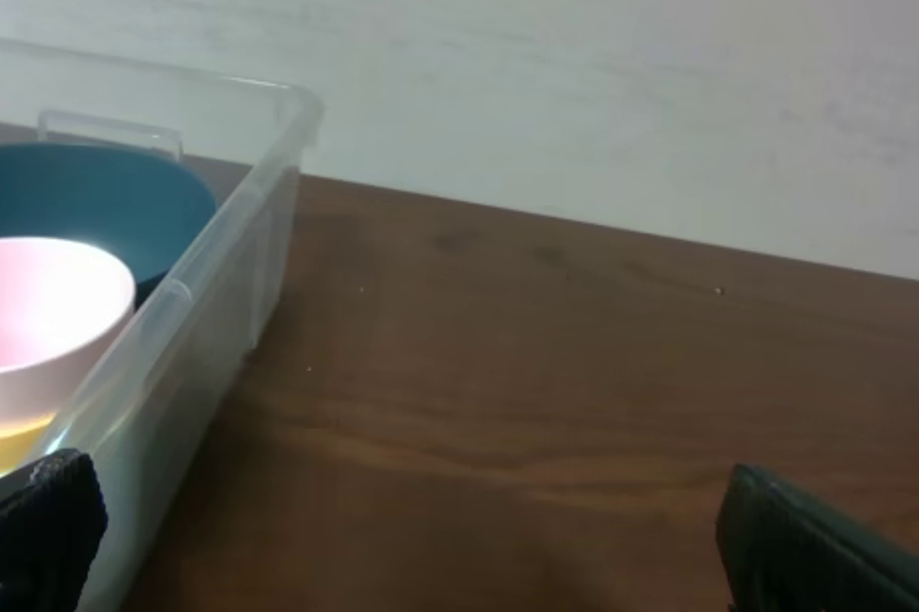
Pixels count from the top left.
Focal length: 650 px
Relative to the hand, does the dark blue bowl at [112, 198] fall on the left or right?
Options: right | left
Answer:
left
In this picture, how far from the camera is the dark blue bowl?
Options: 964mm | 594mm | 366mm | 1565mm
Answer:
366mm
